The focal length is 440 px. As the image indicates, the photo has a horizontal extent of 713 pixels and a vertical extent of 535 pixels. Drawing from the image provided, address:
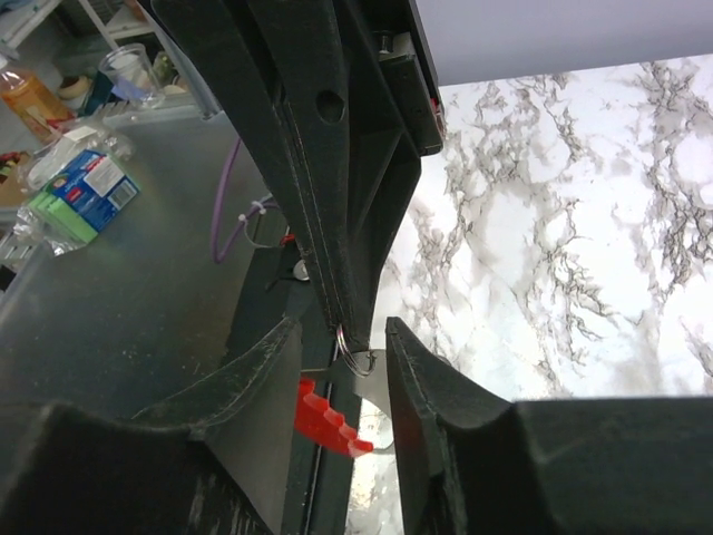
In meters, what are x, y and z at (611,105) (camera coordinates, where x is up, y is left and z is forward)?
(0.214, -0.328, 0.563)

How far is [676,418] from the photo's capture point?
0.108ft

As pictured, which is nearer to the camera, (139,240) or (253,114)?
(253,114)

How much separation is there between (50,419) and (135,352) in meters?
0.53

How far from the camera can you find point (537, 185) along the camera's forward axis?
516 mm

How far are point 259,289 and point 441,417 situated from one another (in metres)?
0.47

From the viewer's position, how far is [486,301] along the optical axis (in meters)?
0.45

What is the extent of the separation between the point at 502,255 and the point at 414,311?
0.11m

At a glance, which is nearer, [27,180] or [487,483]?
[487,483]

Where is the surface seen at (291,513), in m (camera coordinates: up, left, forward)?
(-0.211, 0.059, 0.376)

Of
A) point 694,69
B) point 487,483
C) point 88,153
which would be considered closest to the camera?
point 487,483

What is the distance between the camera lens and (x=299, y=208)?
142 mm

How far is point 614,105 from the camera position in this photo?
562 mm

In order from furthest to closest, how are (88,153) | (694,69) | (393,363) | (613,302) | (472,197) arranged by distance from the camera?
(88,153), (694,69), (472,197), (613,302), (393,363)

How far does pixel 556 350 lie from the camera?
401 millimetres

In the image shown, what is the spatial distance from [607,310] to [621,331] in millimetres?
23

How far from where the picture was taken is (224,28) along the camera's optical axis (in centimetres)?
11.6

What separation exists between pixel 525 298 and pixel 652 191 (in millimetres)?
196

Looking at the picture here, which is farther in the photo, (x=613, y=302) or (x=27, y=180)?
(x=27, y=180)

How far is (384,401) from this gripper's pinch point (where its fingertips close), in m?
0.05

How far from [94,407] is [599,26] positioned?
2.642 ft

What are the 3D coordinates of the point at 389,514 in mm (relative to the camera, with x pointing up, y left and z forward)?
(-201, -25, 357)

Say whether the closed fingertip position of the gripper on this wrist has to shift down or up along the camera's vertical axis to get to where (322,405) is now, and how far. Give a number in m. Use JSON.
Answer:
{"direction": "down", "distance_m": 0.043}

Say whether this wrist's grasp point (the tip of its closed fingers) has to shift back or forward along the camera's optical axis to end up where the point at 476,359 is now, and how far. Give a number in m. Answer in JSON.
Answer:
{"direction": "forward", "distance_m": 0.265}

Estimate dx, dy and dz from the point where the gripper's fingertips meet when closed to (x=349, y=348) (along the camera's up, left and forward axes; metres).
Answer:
(-0.009, -0.002, 0.010)

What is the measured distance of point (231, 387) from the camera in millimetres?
87

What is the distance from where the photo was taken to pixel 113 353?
513mm
